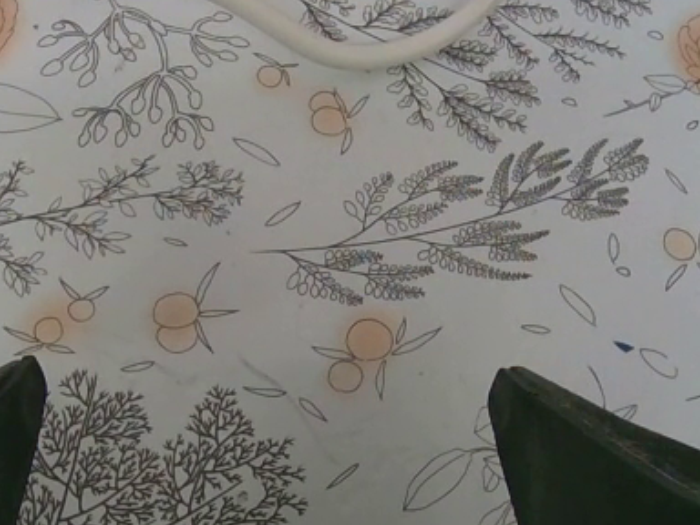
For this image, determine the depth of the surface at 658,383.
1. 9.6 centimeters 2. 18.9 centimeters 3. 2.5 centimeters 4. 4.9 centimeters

2

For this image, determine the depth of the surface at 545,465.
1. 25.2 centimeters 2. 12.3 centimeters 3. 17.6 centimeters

2

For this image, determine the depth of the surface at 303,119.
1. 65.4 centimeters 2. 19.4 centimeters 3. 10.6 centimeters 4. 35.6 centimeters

2

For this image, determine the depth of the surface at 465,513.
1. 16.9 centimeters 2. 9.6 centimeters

1

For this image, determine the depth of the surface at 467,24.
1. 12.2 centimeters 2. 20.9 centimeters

2

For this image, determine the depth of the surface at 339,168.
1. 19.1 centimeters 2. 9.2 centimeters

1

